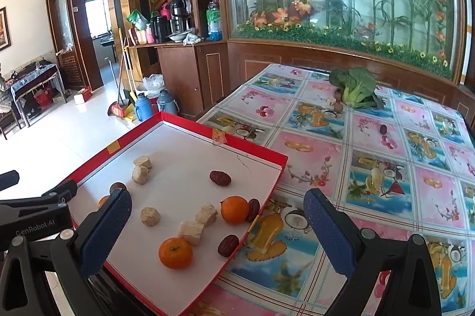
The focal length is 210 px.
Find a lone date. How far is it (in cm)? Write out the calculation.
Pixel: (220, 178)
Opposite edges: (210, 173), (230, 183)
Size in the image = √((230 − 210)² + (183 − 173)²) = 22 px
Physical size ≈ 3.1 cm
Depth = focal length × physical size / size in the image = 210 × 3.1 / 22 = 29.6 cm
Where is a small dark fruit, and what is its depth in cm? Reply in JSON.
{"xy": [382, 130], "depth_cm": 33.9}
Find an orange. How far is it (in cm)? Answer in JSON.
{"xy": [175, 253], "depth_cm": 17.4}
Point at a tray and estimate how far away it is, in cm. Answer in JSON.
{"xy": [186, 126], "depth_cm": 37.8}
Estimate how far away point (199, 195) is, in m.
0.268
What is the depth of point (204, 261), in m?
0.191
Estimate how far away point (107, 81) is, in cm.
341.5
